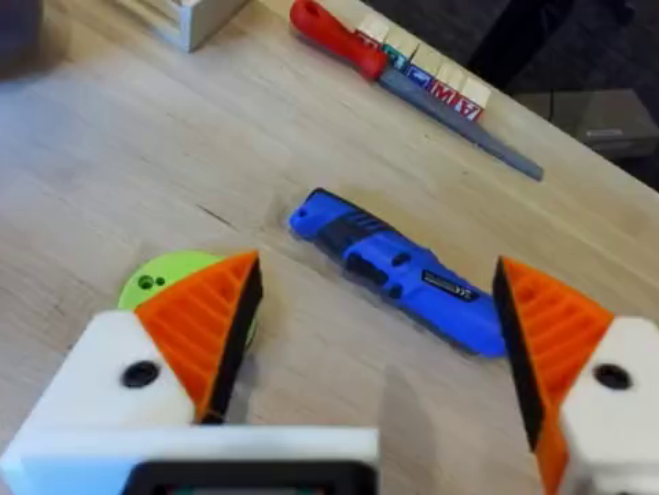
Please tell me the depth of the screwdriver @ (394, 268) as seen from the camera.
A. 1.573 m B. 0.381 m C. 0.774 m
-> B.
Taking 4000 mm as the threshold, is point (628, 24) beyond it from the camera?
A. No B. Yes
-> A.
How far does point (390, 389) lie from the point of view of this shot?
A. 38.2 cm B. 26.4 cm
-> A.
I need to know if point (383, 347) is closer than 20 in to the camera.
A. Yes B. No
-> A.
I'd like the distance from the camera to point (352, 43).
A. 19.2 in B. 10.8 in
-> A.
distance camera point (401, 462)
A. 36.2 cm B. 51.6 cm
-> A.
